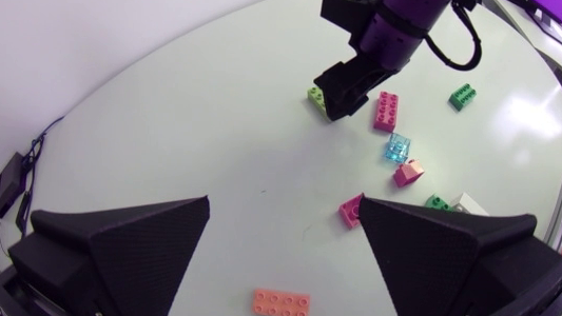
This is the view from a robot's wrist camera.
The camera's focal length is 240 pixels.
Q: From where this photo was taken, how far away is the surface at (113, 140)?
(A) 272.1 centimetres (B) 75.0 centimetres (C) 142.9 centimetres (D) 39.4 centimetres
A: (D) 39.4 centimetres
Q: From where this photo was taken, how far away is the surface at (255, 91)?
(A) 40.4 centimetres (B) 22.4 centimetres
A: (A) 40.4 centimetres
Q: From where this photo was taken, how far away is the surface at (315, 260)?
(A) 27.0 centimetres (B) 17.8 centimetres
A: (A) 27.0 centimetres
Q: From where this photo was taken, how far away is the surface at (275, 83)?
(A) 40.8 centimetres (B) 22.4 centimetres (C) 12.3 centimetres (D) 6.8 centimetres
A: (A) 40.8 centimetres
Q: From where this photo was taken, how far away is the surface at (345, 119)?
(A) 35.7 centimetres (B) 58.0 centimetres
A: (A) 35.7 centimetres
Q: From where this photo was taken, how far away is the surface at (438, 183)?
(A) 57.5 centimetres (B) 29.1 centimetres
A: (B) 29.1 centimetres
